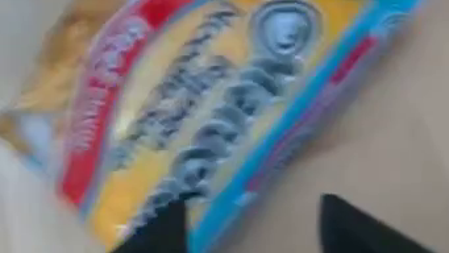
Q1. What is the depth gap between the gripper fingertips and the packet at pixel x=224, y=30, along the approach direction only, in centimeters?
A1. Approximately 5.2 centimeters

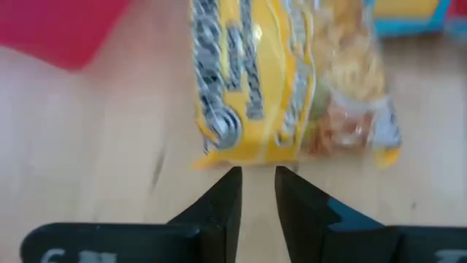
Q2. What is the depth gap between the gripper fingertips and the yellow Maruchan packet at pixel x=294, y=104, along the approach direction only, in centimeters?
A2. Approximately 2.0 centimeters

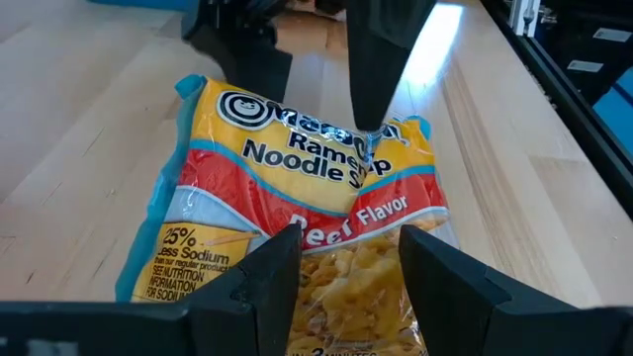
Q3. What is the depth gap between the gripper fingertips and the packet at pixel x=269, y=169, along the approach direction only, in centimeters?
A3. Approximately 1.6 centimeters

